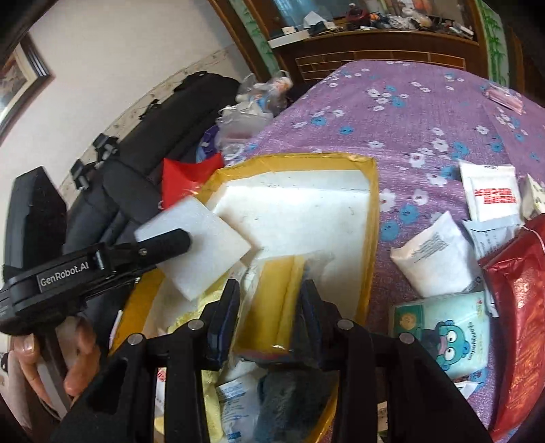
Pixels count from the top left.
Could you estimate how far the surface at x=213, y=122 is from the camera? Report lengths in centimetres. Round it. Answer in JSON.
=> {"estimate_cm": 103}
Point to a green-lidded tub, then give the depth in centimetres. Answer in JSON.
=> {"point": null, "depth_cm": null}
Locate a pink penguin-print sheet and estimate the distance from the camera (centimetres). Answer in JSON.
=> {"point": null, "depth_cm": null}
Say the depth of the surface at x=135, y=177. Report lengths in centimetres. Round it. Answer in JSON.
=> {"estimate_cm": 82}
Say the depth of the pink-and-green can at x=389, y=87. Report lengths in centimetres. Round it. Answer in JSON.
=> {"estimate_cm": null}
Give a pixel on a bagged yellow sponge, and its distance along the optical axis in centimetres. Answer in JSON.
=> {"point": [276, 300], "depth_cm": 11}
